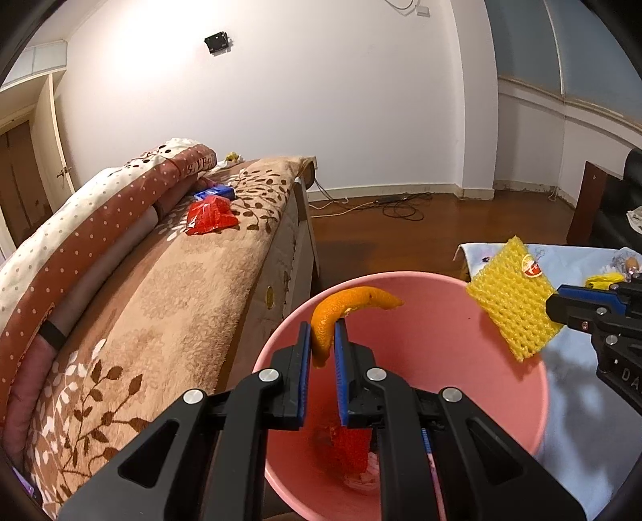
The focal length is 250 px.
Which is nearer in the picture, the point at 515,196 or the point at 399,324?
the point at 399,324

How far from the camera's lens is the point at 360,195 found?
162.8 centimetres

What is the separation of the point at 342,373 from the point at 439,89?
1.733 m

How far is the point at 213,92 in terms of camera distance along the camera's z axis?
121.9cm

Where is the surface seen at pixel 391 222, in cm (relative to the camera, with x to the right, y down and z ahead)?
(38.8, -23.4, 134.0)

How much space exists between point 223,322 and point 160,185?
1.153 ft

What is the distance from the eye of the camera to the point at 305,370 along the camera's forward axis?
8.6 centimetres

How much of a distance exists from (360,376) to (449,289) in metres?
0.166

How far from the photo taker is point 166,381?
0.595 feet

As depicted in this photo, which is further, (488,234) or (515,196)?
(515,196)

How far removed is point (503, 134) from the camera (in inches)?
51.44

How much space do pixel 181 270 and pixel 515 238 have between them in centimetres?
38.2

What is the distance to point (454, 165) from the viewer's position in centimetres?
145.9

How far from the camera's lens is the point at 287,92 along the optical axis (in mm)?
1248

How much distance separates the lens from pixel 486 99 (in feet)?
3.385

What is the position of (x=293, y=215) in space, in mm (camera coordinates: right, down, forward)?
(-83, -142, 706)

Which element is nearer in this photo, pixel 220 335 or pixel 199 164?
pixel 220 335
